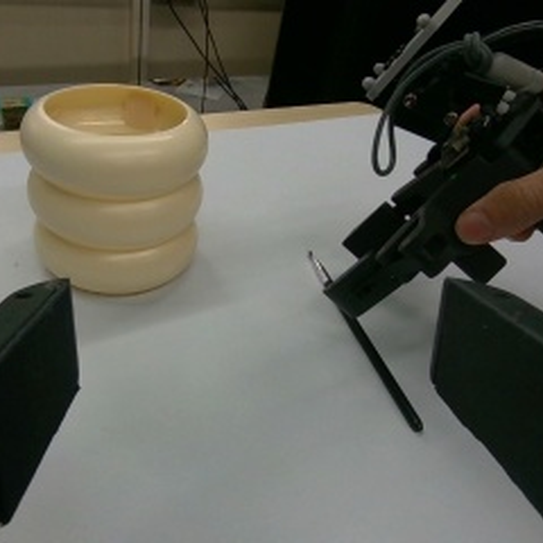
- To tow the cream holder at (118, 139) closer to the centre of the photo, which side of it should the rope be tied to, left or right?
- Right
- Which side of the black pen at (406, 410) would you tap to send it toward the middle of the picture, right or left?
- Right
